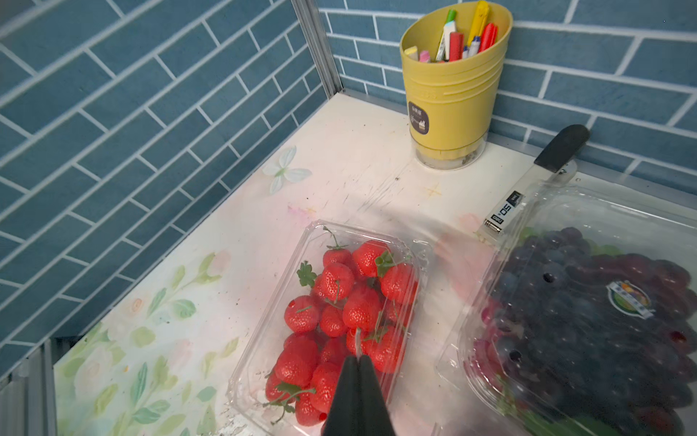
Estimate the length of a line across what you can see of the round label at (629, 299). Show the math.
Actual span ≈ 2.2 cm
Endpoints: (622, 312), (638, 287)
Span in pixels = √((638 − 622)² + (312 − 287)²) = 30 px
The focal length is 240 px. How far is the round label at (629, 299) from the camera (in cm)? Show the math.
Depth = focal length × actual span ÷ span in pixels = 240 × 2.2 ÷ 30 = 17.6 cm
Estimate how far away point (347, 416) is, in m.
0.07
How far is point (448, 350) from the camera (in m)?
0.26
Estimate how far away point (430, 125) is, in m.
0.31
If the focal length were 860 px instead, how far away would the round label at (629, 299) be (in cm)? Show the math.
Depth = focal length × actual span ÷ span in pixels = 860 × 2.2 ÷ 30 = 63.1 cm
